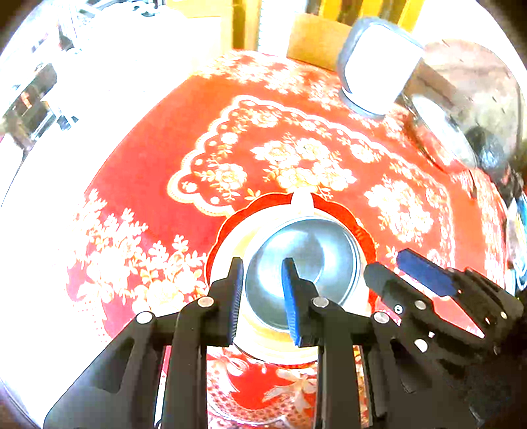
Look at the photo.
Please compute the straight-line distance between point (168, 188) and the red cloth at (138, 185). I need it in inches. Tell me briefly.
Roughly 2.2 in.
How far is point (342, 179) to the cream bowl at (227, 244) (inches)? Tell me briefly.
9.2 in or so.
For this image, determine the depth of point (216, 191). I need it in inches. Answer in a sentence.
I'd estimate 11.3 in.
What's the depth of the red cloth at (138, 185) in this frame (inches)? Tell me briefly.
About 11.1 in from the camera.
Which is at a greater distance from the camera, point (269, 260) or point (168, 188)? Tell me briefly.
Probably point (168, 188).
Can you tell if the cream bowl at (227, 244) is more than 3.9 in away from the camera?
Yes.
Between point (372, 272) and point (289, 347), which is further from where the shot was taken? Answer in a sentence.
Point (289, 347) is more distant.
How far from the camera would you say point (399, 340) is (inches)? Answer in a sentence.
The depth is 2.0 in.
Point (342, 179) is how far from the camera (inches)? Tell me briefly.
About 12.4 in.
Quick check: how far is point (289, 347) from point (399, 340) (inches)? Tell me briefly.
Approximately 4.9 in.
